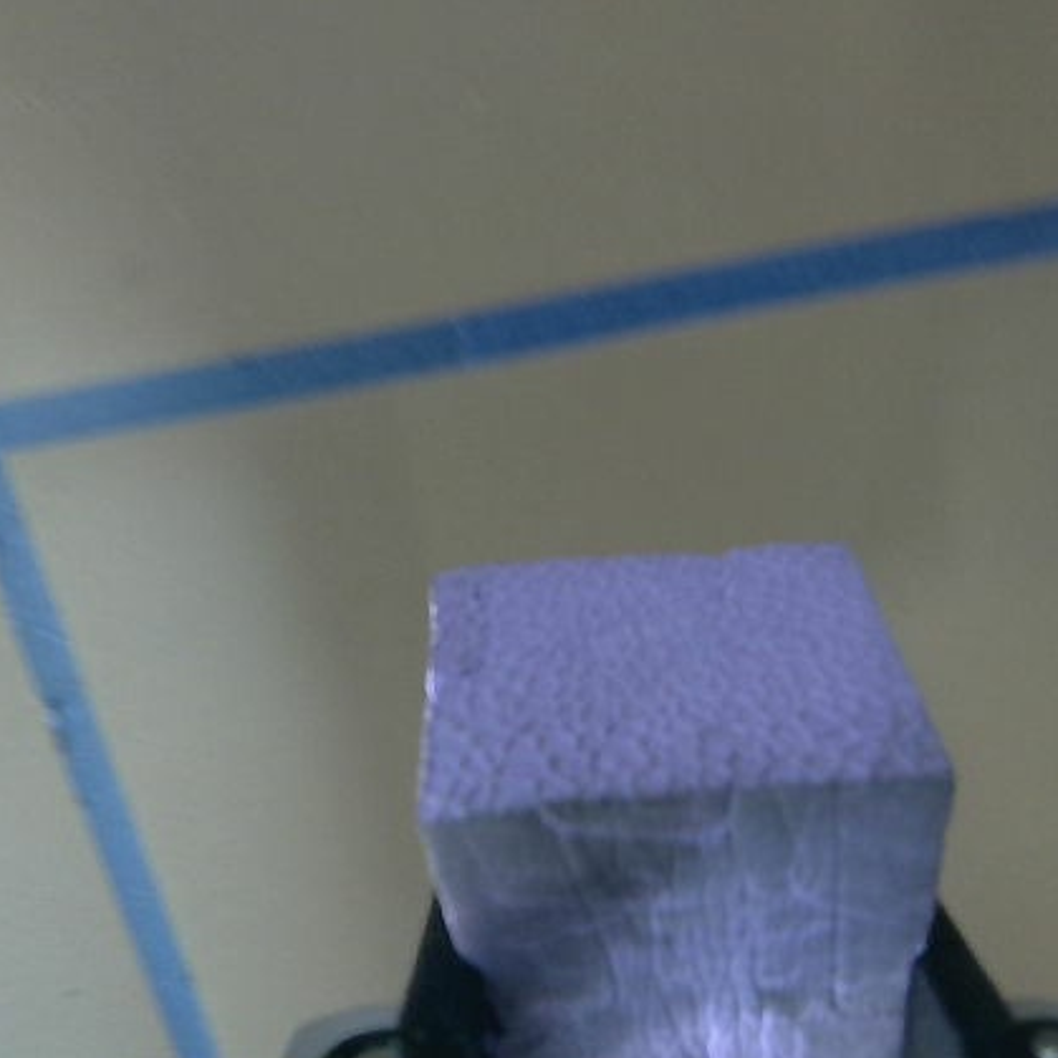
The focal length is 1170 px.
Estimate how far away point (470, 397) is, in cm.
26.2
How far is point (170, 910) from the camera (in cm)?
29.4
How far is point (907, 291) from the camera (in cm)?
25.8
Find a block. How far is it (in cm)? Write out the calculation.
Location: (685, 778)
Opposite edges: (425, 835), (943, 835)
Size in the image = 943 - 425 = 518 px
Actual size ≈ 5.3 cm
Depth = focal length × actual size / size in the image = 1170 × 5.3 / 518 = 12.0 cm
